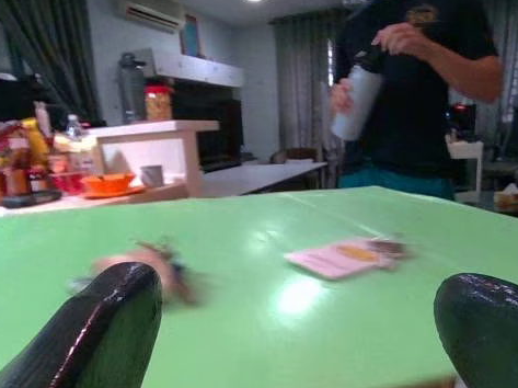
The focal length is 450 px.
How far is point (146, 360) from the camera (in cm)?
9.5
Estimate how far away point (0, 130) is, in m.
1.336
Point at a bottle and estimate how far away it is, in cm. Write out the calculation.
Location: (367, 73)
Endpoints: (341, 138), (379, 48)
Apparent size = √((379 - 341)² + (138 - 48)²) = 98 px
Physical size ≈ 23.1 cm
Distance = focal length · physical size / apparent size = 450 · 23.1 / 98 = 106.1 cm
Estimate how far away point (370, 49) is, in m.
1.040
